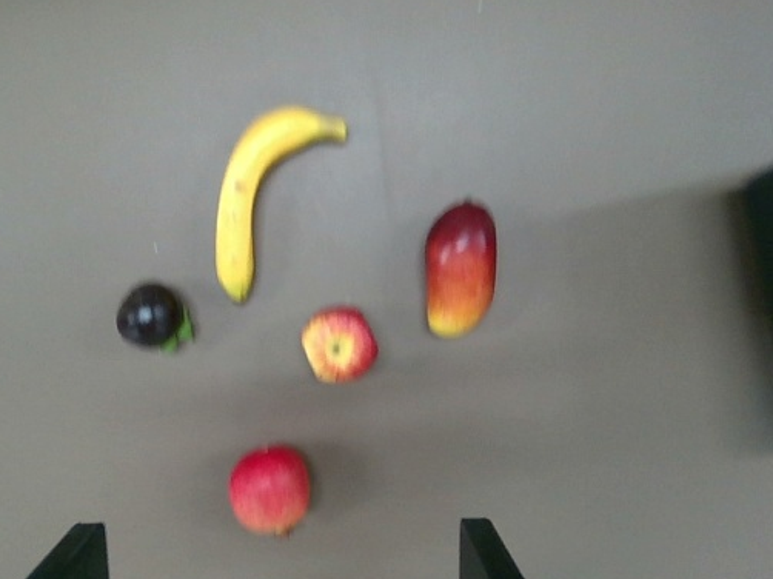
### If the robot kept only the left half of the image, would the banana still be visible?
Yes

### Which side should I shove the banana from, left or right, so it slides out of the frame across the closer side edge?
Right

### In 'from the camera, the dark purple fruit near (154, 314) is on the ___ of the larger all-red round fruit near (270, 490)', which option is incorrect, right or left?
Right

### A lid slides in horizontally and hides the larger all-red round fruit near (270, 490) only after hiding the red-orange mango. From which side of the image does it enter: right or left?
Right

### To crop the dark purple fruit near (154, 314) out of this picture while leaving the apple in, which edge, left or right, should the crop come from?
Left

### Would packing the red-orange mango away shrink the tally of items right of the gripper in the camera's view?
Yes

